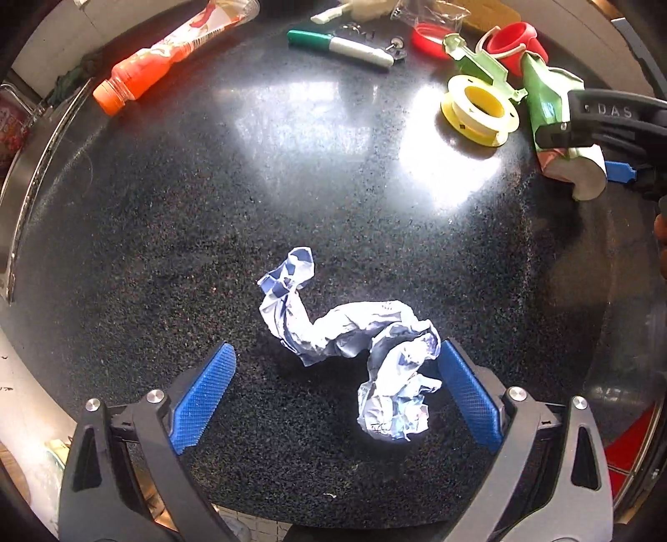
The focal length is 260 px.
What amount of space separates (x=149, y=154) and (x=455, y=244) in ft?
0.71

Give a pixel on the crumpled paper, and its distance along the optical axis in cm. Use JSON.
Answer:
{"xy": [358, 350], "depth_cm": 10.1}

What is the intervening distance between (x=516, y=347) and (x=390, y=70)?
211 mm

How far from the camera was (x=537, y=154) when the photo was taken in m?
0.14

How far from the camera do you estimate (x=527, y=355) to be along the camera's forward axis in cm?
11.2

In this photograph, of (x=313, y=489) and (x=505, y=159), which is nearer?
(x=313, y=489)

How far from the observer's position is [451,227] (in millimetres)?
126

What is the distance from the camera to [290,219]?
12.7 cm

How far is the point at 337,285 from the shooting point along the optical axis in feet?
0.40

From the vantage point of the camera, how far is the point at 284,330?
9.9cm

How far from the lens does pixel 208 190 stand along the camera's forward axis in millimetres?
132

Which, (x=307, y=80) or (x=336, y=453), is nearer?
(x=336, y=453)

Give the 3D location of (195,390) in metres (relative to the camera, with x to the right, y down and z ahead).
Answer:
(-0.049, 0.042, 0.073)

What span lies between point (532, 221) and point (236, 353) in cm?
19.1

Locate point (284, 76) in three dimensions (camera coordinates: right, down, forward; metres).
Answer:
(-0.037, -0.145, 0.149)

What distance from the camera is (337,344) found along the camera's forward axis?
0.311ft

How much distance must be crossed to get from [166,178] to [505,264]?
216 millimetres

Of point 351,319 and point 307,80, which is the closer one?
point 351,319
